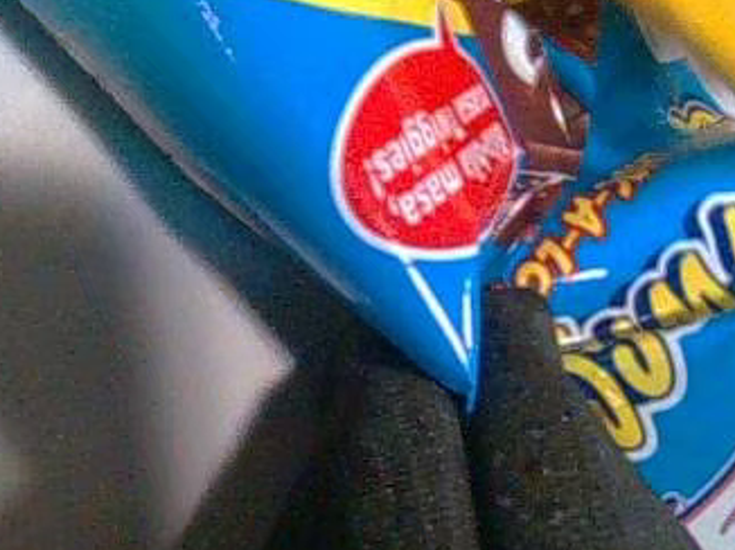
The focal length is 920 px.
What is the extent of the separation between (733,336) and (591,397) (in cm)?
1.8

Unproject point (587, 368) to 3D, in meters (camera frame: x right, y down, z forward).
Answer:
(0.024, 0.010, 0.101)

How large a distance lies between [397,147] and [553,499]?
0.032 meters

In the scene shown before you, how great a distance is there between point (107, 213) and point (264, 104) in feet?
0.076

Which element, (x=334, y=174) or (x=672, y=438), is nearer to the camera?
(x=334, y=174)

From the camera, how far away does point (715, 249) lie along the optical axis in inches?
4.35

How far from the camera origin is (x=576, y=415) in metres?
0.074

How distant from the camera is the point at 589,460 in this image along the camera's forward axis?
0.068 meters

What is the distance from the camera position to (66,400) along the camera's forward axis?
80mm

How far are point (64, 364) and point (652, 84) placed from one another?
3.24 inches

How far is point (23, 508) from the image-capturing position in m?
0.074

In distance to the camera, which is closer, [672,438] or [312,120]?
[312,120]

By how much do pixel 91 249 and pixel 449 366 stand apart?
0.118 feet

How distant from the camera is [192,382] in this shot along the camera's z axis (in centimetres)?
8.6

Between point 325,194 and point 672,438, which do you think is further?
point 672,438

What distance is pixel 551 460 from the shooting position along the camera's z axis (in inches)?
2.65

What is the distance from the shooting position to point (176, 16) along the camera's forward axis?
0.241 ft

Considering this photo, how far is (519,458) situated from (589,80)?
0.066 m

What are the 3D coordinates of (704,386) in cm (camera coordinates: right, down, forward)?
(3.7, 1.2, 10.1)

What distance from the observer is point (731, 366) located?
102 millimetres

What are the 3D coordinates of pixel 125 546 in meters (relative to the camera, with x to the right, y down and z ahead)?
(-0.021, 0.023, 0.078)
